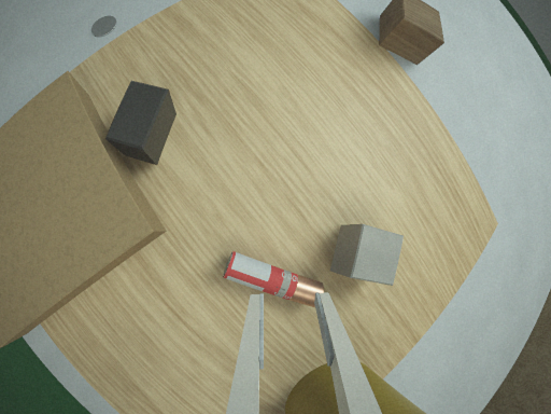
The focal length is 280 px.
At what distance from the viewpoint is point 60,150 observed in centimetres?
12.7

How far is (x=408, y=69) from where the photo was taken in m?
0.23

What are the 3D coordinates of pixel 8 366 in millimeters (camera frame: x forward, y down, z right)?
(800, 862, -1387)

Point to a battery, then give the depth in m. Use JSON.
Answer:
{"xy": [271, 279], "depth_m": 0.170}

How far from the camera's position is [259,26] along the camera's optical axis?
20.2 centimetres

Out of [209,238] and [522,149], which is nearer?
[209,238]

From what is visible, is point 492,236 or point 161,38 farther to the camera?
point 492,236

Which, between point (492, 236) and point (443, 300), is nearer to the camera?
point (443, 300)

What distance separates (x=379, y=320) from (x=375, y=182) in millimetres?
111

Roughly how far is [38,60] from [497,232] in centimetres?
49.4

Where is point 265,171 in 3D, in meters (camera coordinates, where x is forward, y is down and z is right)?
(0.193, -0.024, -0.007)

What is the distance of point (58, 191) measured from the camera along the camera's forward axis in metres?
0.12

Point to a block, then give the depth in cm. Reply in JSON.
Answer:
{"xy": [367, 253], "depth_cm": 16.7}

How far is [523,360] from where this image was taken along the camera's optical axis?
32.5 cm

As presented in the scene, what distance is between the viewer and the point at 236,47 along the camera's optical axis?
0.644 ft

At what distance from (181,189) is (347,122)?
0.446 ft

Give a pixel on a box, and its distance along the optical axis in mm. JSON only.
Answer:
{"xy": [43, 211], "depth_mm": 122}

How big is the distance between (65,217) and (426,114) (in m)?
0.30

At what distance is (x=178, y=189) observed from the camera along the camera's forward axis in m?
0.18

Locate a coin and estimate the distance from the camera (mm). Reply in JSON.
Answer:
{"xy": [103, 26], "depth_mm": 172}

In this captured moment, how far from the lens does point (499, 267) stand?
9.50 inches
